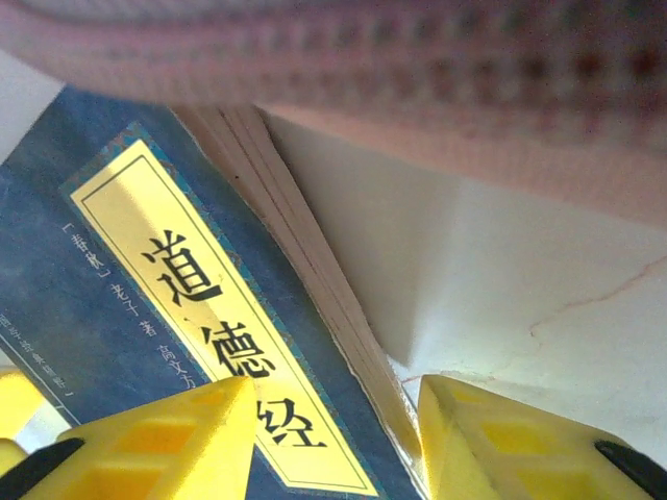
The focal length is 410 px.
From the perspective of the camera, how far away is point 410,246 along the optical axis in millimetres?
80

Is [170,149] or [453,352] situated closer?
[170,149]

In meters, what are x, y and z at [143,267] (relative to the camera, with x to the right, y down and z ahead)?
(-0.039, 0.004, 0.085)

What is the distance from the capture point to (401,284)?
0.085 metres

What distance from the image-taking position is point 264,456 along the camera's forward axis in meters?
0.104

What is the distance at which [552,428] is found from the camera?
2.54 inches

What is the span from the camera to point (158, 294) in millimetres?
87

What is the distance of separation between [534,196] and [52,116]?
87 millimetres

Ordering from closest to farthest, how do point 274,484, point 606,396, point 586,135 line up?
point 586,135
point 606,396
point 274,484

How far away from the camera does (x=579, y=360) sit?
8.0cm

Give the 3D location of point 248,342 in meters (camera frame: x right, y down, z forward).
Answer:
(-0.017, 0.019, 0.084)

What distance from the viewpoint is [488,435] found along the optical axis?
6.5 centimetres

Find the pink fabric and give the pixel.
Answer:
(417,64)

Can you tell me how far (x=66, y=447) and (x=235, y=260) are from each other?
0.038 m

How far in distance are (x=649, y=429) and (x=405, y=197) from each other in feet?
0.224

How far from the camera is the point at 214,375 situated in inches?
3.74

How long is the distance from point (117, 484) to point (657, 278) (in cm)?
9.1
